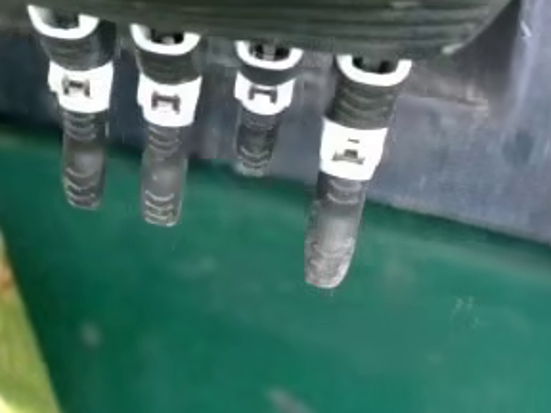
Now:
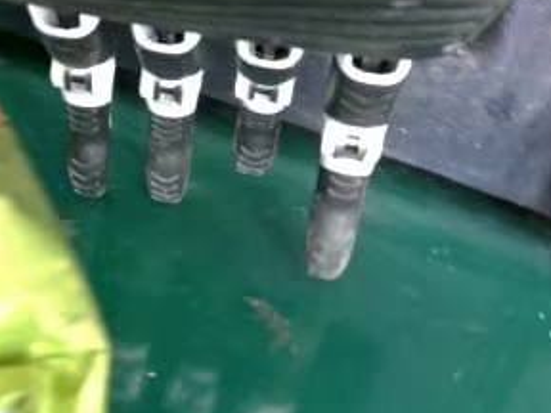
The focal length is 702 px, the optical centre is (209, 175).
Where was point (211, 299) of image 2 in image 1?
[238, 389]
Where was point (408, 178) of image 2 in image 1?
[432, 227]
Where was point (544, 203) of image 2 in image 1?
out of view
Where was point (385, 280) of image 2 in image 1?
[411, 346]
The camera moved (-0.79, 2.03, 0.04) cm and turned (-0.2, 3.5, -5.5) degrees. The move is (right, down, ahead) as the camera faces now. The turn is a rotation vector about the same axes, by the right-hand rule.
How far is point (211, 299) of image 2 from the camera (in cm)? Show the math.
Match in image 1: (238, 389)
Lens distortion: too large to triangulate
Estimated depth ≈ 15.4 cm
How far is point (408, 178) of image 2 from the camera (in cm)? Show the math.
Match in image 1: (432, 227)
Lens distortion: too large to triangulate
Estimated depth ≈ 21.5 cm
